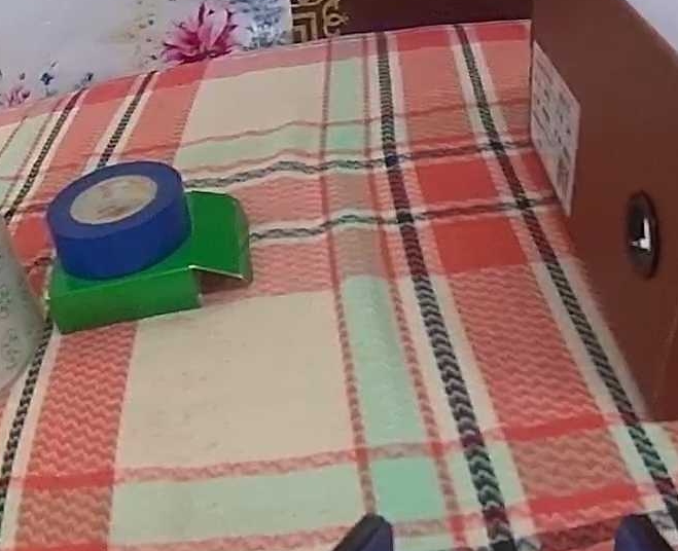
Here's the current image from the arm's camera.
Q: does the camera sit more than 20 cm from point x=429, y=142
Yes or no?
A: Yes
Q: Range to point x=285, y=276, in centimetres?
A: Estimated at 29.8 cm.
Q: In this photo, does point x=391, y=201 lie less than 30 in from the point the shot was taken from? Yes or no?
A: Yes
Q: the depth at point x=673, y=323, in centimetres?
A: Close to 19.1 cm.
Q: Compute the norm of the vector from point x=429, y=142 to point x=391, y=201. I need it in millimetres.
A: I'd say 52 mm.
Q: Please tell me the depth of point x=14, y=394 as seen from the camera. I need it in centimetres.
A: Looks like 26.4 cm.
